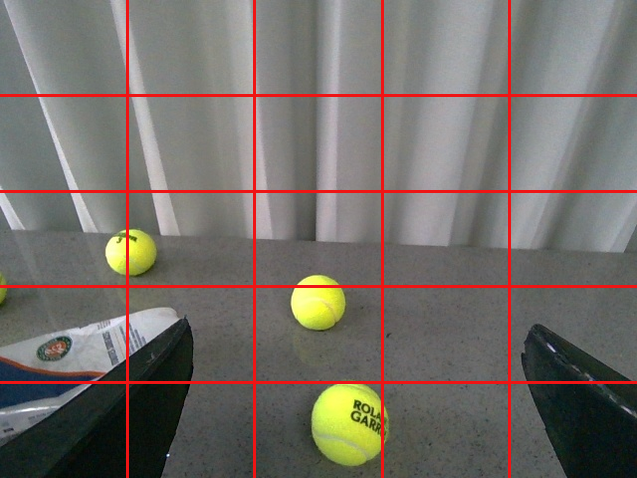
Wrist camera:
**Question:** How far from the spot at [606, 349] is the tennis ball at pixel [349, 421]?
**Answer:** roughly 36.5 cm

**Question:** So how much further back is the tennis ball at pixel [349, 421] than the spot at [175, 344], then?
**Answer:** roughly 23.9 cm

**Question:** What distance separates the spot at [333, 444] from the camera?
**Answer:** roughly 32.6 cm

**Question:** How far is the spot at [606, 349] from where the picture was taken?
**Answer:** roughly 48.3 cm

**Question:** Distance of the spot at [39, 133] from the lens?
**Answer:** roughly 64.3 cm

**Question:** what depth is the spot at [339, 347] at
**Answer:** roughly 47.8 cm

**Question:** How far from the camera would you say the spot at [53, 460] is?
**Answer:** roughly 5.7 cm

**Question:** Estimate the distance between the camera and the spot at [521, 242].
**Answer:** roughly 69.6 cm

